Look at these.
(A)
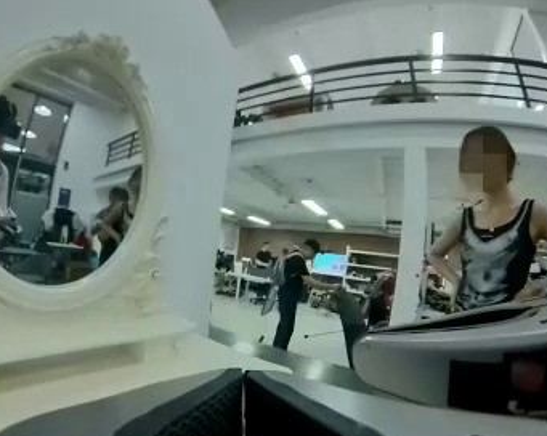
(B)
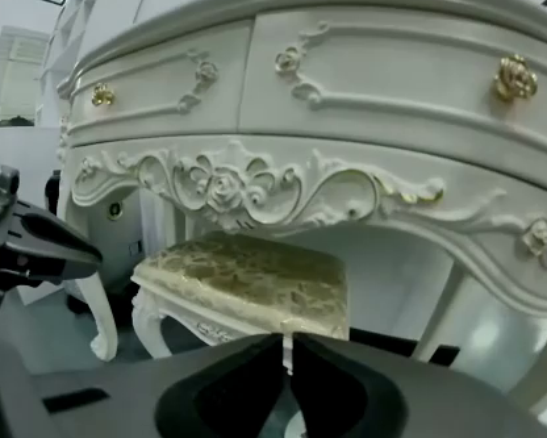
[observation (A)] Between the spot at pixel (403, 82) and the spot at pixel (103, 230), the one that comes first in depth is the spot at pixel (103, 230).
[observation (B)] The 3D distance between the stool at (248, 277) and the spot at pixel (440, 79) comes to 302 millimeters.
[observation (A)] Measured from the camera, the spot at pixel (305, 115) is 2935 millimeters away.
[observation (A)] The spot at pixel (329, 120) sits 2783 millimeters from the camera.
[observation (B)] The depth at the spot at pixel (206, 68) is 165 millimeters.
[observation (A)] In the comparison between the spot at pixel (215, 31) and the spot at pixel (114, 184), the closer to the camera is the spot at pixel (114, 184).
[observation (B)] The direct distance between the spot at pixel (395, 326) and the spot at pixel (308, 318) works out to 549 millimeters.
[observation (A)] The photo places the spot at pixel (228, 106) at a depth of 1041 millimeters.
